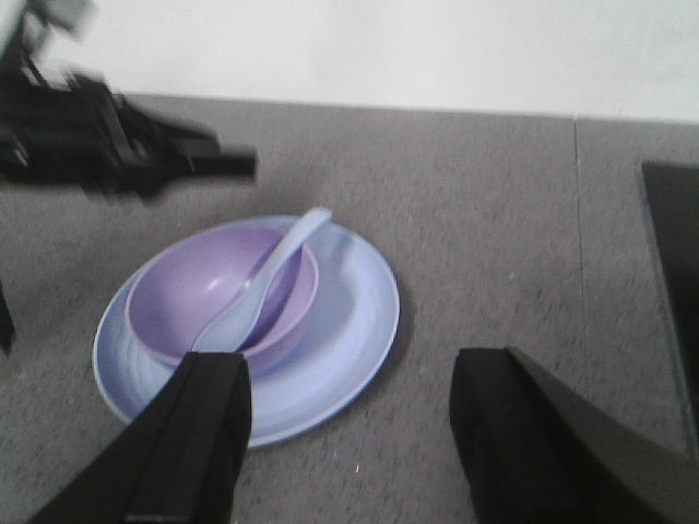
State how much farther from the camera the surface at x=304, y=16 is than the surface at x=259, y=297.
About 273 mm
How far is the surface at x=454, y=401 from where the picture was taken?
About 114 mm
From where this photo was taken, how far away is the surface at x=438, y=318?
About 424 mm
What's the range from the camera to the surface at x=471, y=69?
About 655 mm
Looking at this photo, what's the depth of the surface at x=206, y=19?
About 715 mm
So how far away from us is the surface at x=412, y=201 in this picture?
About 547 mm
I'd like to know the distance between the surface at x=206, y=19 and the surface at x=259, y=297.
About 475 mm
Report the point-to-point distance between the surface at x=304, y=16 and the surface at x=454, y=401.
About 648 mm
